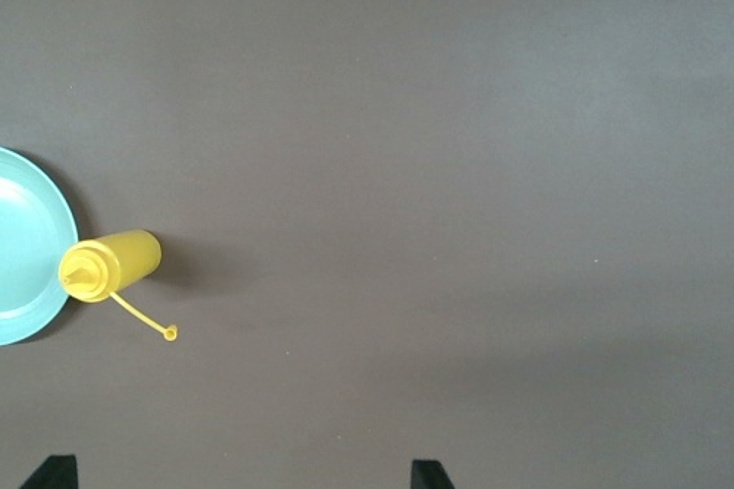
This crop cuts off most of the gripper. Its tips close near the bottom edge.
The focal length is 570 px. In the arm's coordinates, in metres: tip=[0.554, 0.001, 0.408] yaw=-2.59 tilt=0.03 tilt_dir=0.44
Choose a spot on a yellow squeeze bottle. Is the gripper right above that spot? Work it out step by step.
Yellow squeeze bottle: at (99, 266)
Where the gripper would land: (283, 279)
Offset right in the image ≈ -0.132 m
Offset up in the image ≈ 0.031 m
Image right, in the arm's axes = (cos(yaw), sin(yaw)) = (cos(-2.59), sin(-2.59)) = (-0.852, -0.524)
Image up, in the arm's axes = (-sin(yaw), cos(yaw)) = (0.524, -0.852)
Move = offset right · image right + offset up · image up = -0.132 · (-0.852, -0.524) + 0.031 · (0.524, -0.852) = (0.129, 0.043) m
New position = tip + move = (0.554, 0.001) + (0.129, 0.043) = (0.683, 0.044) m
Distance to move = √(0.129² + 0.043²) = 0.136 m
Lined up (within 0.02 m)? 0.136 ≥ 0.02, so no
